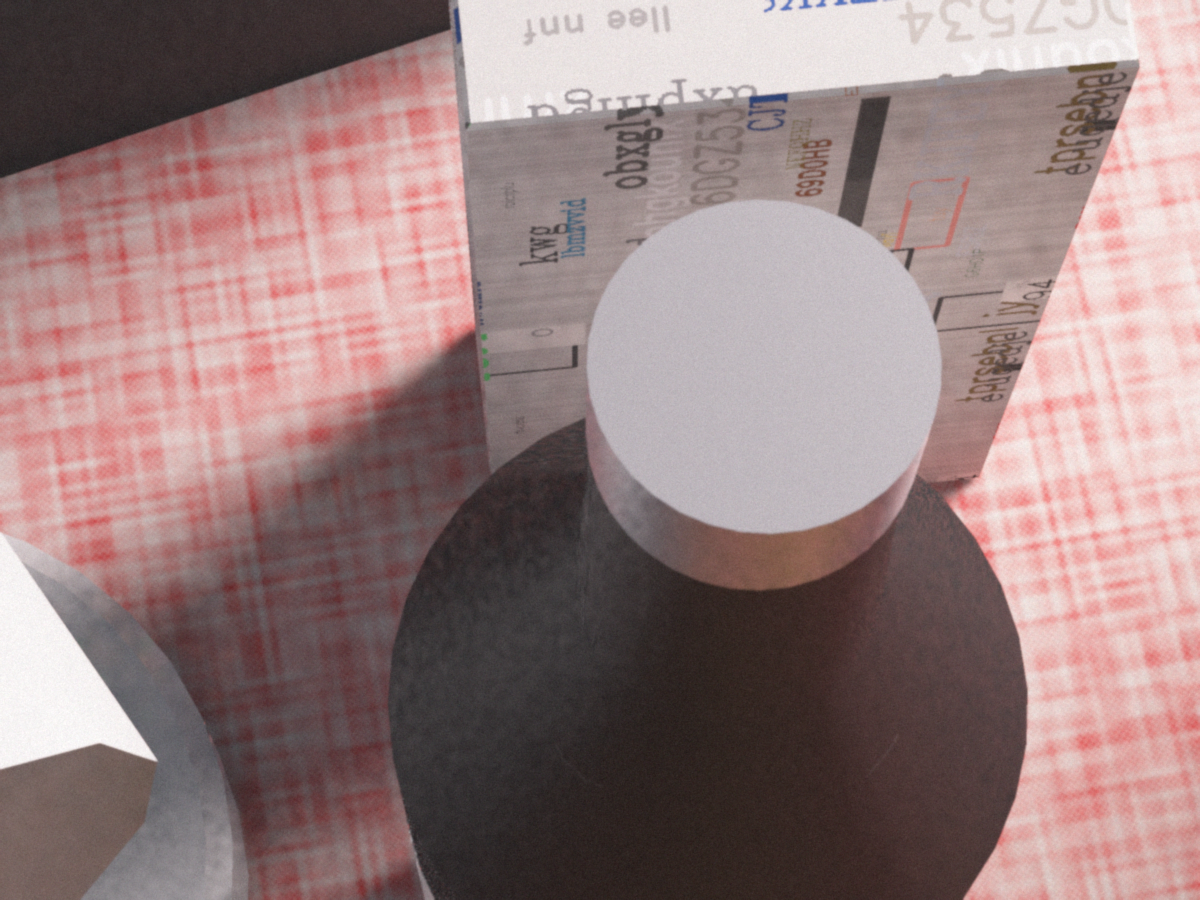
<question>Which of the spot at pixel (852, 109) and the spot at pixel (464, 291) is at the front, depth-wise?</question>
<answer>the spot at pixel (852, 109)</answer>
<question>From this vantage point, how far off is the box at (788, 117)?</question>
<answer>~421 mm</answer>
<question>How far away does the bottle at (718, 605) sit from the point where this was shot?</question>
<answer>~289 mm</answer>
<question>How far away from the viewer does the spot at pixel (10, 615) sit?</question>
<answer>~364 mm</answer>
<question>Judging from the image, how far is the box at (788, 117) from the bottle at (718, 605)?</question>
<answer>~145 mm</answer>
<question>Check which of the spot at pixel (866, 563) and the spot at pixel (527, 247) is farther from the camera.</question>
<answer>the spot at pixel (527, 247)</answer>
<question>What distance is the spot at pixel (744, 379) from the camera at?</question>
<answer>~269 mm</answer>
